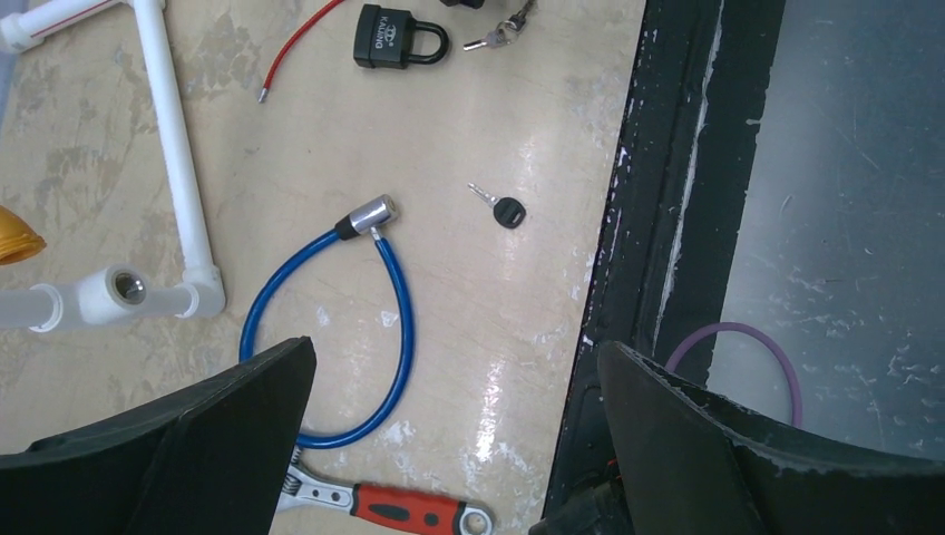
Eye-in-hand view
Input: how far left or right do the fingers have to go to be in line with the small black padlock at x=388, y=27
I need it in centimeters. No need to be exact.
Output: 8 centimeters to the left
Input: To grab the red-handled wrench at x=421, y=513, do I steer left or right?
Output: left
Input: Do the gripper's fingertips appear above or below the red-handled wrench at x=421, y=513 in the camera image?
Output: above
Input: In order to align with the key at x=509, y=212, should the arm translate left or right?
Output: right
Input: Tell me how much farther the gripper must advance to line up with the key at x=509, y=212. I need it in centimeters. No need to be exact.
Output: around 25 centimeters
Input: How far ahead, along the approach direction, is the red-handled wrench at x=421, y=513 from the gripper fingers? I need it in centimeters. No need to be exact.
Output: around 4 centimeters
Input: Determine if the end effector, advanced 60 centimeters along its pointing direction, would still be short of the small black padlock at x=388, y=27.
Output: no
